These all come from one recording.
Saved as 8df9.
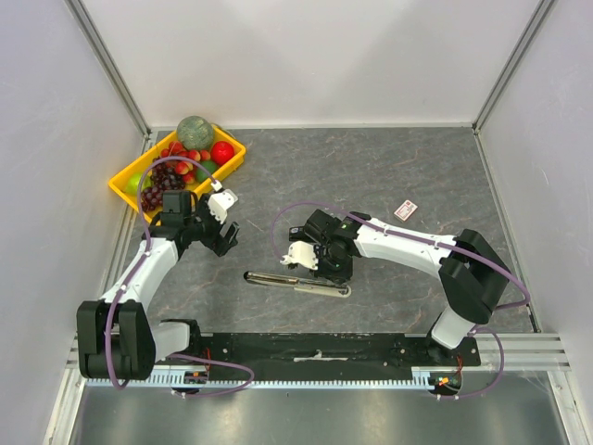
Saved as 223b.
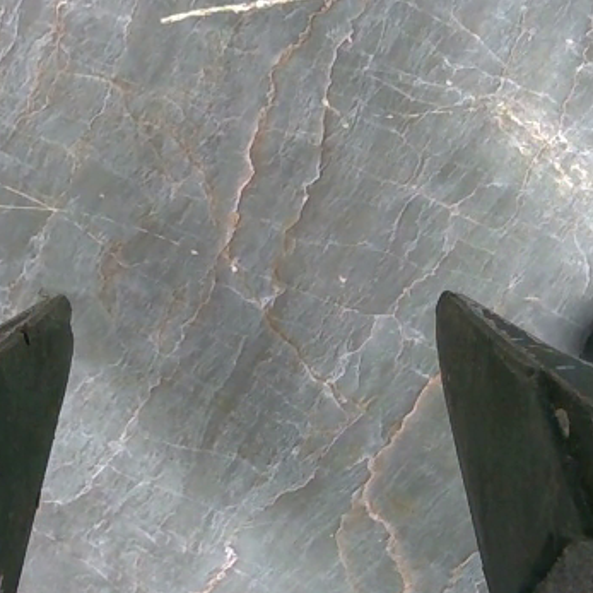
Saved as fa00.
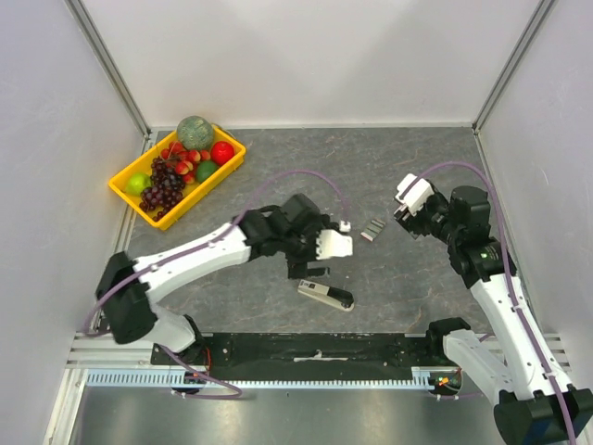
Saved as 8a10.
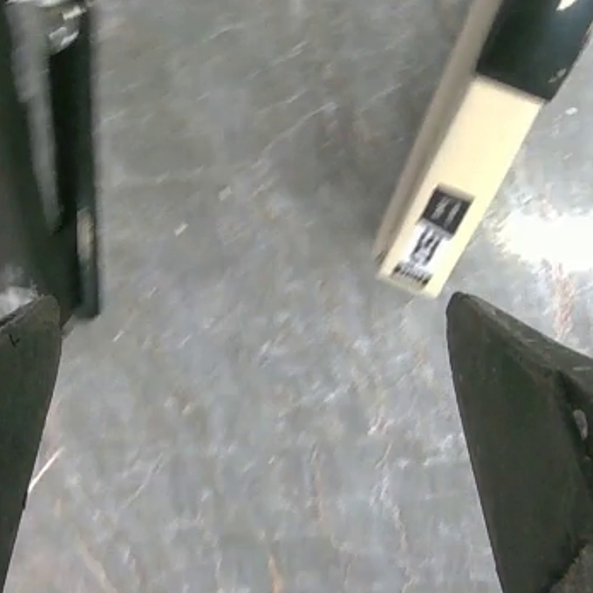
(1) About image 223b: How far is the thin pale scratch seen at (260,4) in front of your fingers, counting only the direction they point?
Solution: 12.1 cm
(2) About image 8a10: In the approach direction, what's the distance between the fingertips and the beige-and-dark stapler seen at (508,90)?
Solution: 7.9 cm
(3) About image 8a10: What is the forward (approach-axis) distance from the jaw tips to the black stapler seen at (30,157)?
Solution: 10.0 cm
